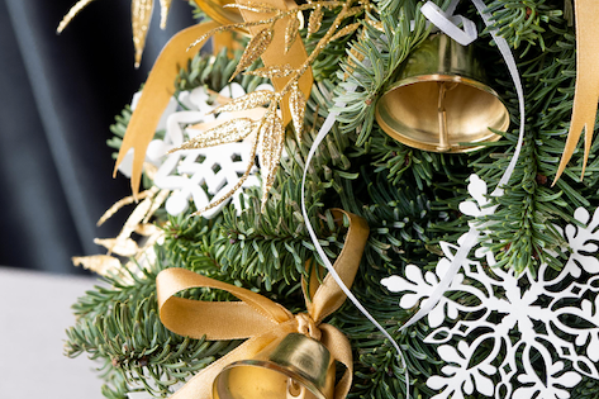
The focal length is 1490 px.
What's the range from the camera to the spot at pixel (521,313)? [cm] 46.8 cm
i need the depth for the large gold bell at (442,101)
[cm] 46.1 cm
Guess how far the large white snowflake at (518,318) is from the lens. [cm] 46.7 cm
